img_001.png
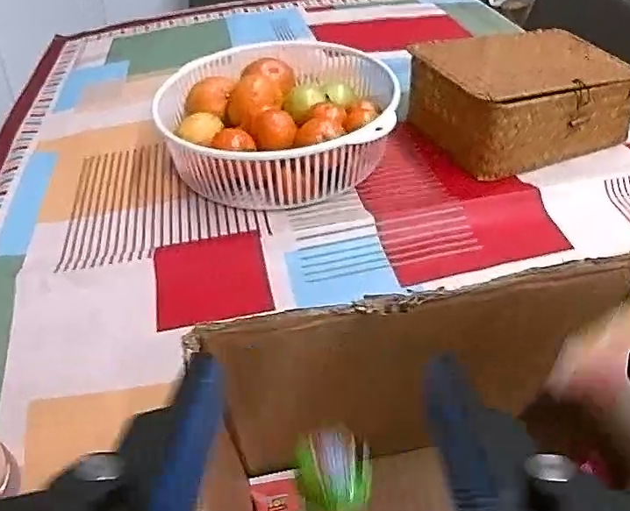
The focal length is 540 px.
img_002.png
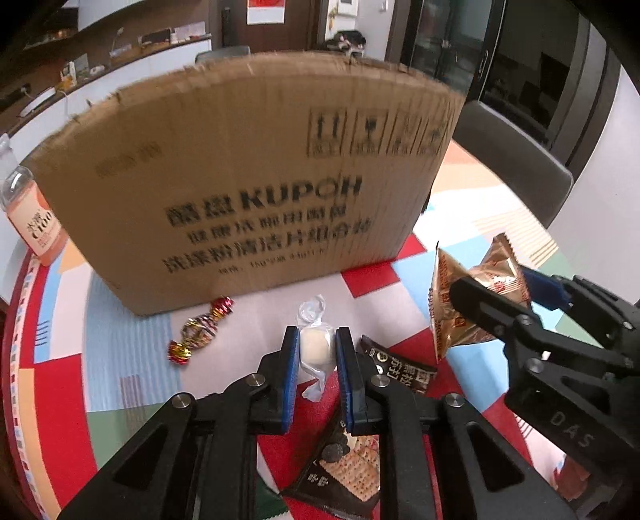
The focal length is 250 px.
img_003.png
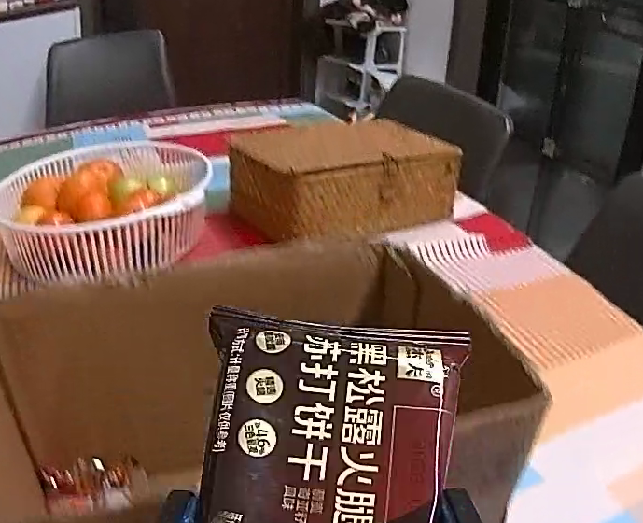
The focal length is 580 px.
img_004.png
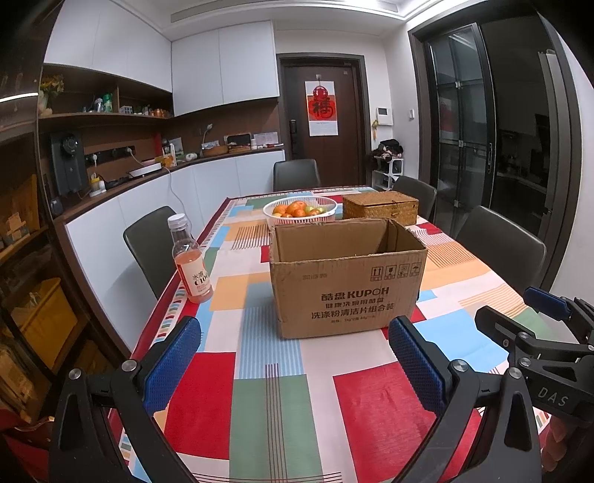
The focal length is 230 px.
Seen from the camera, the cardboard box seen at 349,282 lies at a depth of 310 mm.
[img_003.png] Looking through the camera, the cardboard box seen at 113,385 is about 299 mm away.
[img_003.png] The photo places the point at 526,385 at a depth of 224 mm.
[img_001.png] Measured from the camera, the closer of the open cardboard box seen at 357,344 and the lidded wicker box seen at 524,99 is the open cardboard box.
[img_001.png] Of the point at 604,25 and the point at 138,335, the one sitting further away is the point at 604,25.
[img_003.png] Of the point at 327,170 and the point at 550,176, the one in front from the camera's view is the point at 327,170.
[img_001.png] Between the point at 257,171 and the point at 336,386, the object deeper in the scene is the point at 257,171.
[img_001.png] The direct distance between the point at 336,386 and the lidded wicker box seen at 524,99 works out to 364 mm.
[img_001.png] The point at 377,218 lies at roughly 496 mm from the camera.
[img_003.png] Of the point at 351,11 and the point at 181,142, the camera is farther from the point at 351,11.
